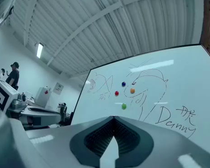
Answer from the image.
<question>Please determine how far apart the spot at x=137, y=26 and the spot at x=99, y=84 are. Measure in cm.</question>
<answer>150.4 centimeters</answer>
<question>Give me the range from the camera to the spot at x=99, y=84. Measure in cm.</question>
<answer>64.8 centimeters</answer>
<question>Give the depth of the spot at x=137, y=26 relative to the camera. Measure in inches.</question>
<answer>43.3 inches</answer>
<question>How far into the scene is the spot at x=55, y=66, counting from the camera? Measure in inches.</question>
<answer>138.5 inches</answer>
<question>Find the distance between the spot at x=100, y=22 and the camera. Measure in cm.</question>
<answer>123.7 centimeters</answer>
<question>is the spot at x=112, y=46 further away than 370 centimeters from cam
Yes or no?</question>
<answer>no</answer>
